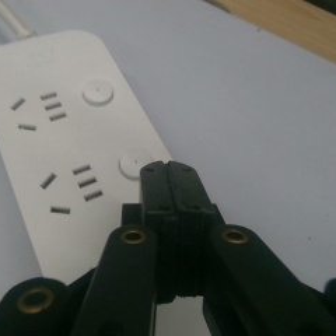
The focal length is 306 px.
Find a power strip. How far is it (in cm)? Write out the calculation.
Position in the image: (46, 140)
Endpoints: (9, 173), (150, 124)
Apparent size = √((150 - 9)² + (173 - 124)²) = 149 px
Real size ≈ 6.4 cm
Distance = focal length × real size / apparent size = 306 × 6.4 / 149 = 13.1 cm
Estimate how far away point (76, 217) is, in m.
0.116
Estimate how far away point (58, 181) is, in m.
0.122
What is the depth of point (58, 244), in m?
0.111
